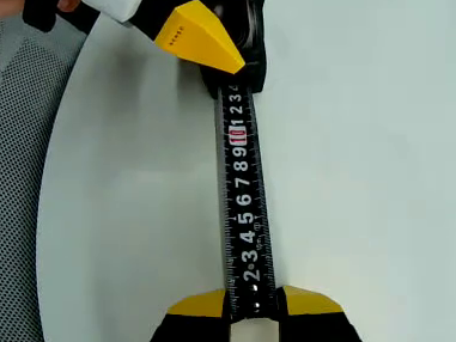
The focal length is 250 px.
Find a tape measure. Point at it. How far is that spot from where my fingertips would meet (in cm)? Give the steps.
Where the fingertips would meet: pixel (265, 285), depth ~ 12.5 cm
Tape measure: pixel (249, 272), depth ~ 11.4 cm
Ahead = object depth - fingertip depth = 11.4 - 12.5 = -1.1 cm
Right of the fingertips ~ -0.8 cm
Down from the fingertips ~ -1.3 cm
Distance = sqrt(ahead**2 + right**2 + down**2) = sqrt((-1.1)**2 + (-0.8)**2 + (-1.3)**2) = 1.9 cm
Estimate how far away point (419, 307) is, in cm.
11.3
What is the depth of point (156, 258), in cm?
13.4
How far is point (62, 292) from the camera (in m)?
0.125
